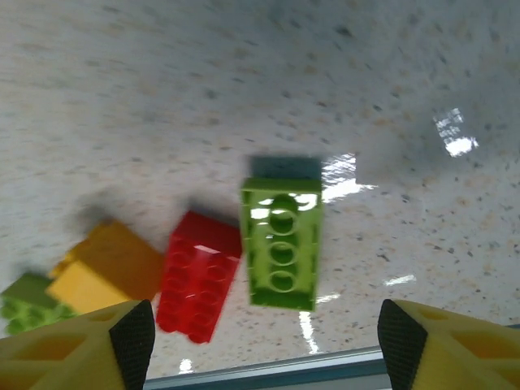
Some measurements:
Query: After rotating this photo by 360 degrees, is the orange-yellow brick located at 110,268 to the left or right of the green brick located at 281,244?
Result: left
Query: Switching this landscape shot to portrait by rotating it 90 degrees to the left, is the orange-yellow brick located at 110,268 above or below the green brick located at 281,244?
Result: below
